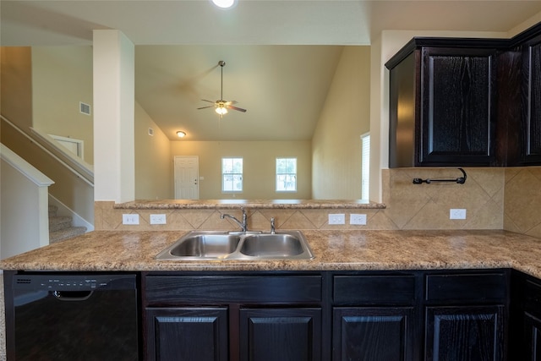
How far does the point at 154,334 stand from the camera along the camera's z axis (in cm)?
115

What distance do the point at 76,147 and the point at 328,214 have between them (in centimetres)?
505

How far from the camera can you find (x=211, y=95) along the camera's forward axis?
6.34 meters

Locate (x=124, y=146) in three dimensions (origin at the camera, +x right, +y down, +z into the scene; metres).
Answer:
(-1.16, -0.27, 1.87)

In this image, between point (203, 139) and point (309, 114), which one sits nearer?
point (309, 114)

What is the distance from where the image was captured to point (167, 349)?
3.76 ft

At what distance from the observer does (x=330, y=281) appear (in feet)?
3.80

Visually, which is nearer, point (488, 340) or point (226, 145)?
point (488, 340)

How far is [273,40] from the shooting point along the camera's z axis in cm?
197

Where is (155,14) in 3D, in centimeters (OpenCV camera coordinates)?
(-80, -115, 163)

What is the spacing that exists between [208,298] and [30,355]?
899 millimetres

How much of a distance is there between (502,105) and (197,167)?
342 inches

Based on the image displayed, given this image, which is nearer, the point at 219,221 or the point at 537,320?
the point at 537,320

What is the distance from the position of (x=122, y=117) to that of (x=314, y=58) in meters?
4.48

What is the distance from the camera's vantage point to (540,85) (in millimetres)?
1349

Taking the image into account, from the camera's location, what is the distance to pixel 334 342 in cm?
116

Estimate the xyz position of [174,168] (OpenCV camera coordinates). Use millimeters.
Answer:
(-3673, -453, 8984)

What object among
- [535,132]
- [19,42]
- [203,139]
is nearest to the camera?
[535,132]

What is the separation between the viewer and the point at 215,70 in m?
5.43

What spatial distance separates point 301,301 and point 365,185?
3.05 metres

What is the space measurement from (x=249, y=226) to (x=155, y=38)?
5.61 feet

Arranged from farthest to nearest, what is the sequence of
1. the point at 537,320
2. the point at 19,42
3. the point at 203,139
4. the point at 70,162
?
the point at 203,139, the point at 70,162, the point at 19,42, the point at 537,320

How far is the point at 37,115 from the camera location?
367 cm
